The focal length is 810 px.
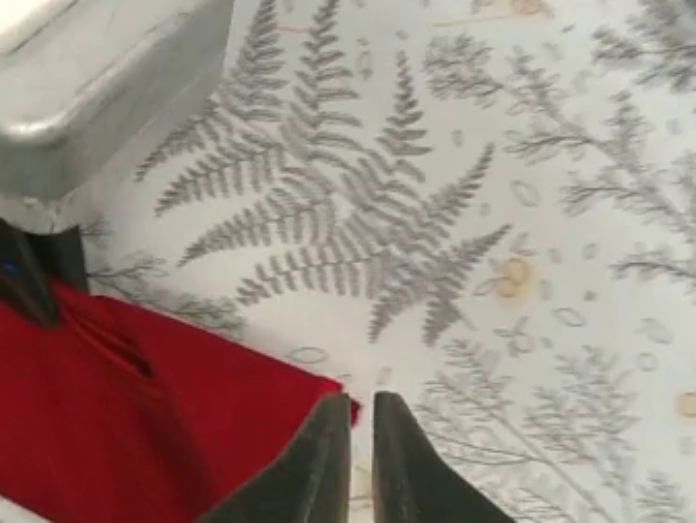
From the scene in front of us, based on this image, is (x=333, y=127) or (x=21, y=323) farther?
(x=333, y=127)

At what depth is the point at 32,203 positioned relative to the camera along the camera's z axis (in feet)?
0.343

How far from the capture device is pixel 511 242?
0.908ft

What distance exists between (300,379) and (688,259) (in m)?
0.144

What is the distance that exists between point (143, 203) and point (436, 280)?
0.326ft

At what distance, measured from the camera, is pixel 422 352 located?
0.271 metres

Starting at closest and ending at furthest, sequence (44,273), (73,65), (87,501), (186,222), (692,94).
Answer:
(73,65) → (44,273) → (87,501) → (186,222) → (692,94)

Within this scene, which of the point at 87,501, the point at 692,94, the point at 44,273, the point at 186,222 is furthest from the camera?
the point at 692,94

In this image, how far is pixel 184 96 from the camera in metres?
0.118

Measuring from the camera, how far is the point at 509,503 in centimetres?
9.1

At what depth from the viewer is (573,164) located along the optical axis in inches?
11.08

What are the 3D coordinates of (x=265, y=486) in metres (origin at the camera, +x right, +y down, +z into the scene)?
(-0.010, 0.028, 0.100)

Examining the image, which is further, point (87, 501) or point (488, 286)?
point (488, 286)

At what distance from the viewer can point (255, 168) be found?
10.63 inches

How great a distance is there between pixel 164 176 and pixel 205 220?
19 millimetres

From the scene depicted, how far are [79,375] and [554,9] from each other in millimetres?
200

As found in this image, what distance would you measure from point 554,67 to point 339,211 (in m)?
0.091

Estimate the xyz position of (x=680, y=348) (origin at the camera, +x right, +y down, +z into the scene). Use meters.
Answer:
(0.117, 0.030, 0.280)

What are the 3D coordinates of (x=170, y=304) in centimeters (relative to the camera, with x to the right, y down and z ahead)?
(-5.7, 1.4, 26.4)

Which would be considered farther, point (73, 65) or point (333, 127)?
point (333, 127)

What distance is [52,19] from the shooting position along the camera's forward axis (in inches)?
3.71

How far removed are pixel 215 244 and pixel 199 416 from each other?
58mm

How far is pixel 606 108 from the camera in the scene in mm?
284
